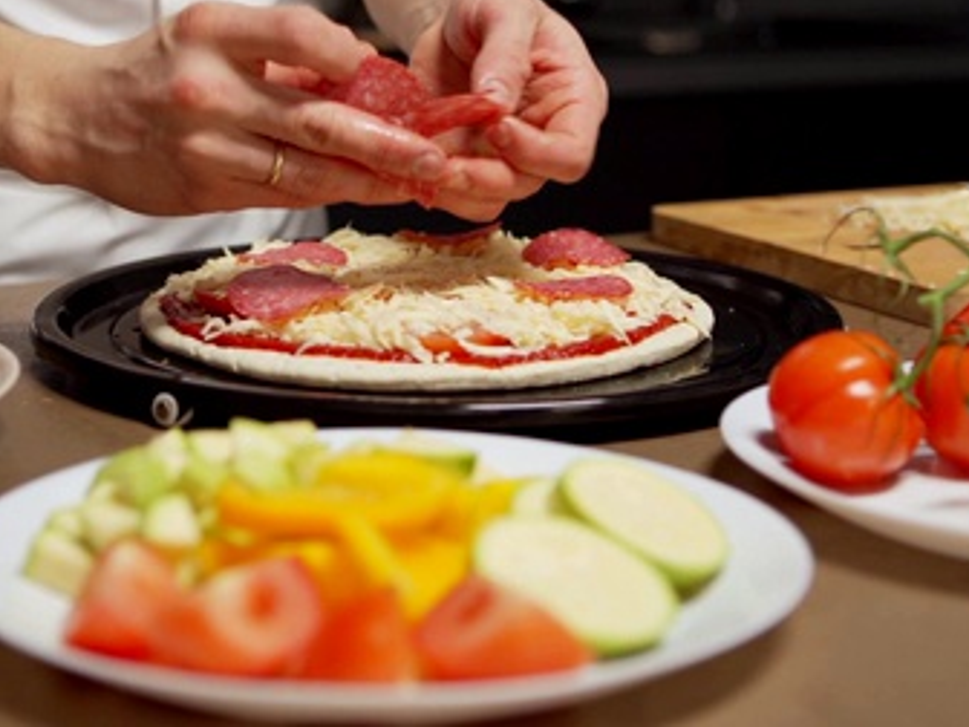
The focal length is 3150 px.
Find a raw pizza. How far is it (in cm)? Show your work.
Position in the image: (428, 313)
Edges: (139, 313), (710, 313)
Apparent size = 710 - 139 = 571 px
Actual size ~ 25.8 cm
Depth = focal length * actual size / apparent size = 3150 * 25.8 / 571 = 142.3 cm
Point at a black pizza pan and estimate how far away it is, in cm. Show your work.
Position in the image: (563, 411)
Edges: (44, 359), (840, 324)
Apparent size = sqrt((840 - 44)**2 + (359 - 324)**2) = 797 px
Actual size ~ 34.3 cm
Depth = focal length * actual size / apparent size = 3150 * 34.3 / 797 = 135.6 cm
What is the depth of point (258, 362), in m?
1.370
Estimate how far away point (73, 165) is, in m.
1.476
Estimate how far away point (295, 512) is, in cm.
101.7
